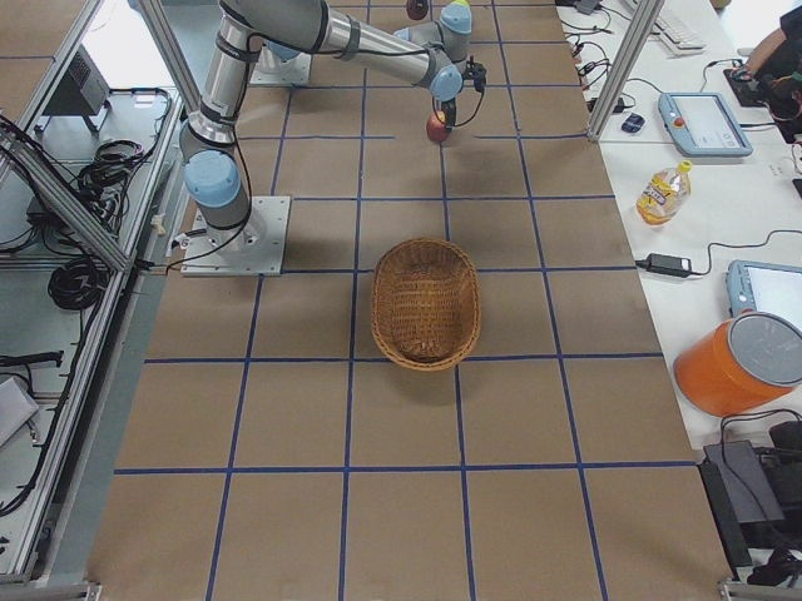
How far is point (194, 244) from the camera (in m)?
1.209
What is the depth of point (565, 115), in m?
1.460
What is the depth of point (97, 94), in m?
2.268
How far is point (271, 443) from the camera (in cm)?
97.3
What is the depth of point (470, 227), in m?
1.247
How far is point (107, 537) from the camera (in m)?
0.884
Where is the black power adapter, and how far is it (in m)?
(674, 266), 1.254 m
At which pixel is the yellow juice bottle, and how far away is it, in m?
(668, 189), 1.248 m
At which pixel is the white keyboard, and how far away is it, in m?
(681, 44), 1.709 m
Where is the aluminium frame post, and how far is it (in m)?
(634, 45), 1.138 m
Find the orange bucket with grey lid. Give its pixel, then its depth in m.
(738, 364), 0.919 m
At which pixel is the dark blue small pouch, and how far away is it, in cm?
(632, 125), 151.9 cm
